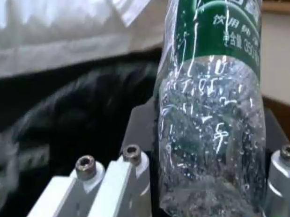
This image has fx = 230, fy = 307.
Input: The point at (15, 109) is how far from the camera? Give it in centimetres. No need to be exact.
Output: It's about 52 centimetres away.
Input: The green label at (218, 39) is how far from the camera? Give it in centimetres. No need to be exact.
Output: It's about 10 centimetres away.
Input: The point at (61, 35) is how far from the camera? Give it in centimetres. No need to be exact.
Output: It's about 49 centimetres away.
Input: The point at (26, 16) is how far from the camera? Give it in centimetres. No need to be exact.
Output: It's about 45 centimetres away.
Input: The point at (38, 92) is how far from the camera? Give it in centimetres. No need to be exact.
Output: It's about 53 centimetres away.
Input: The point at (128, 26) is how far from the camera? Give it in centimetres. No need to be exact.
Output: It's about 54 centimetres away.
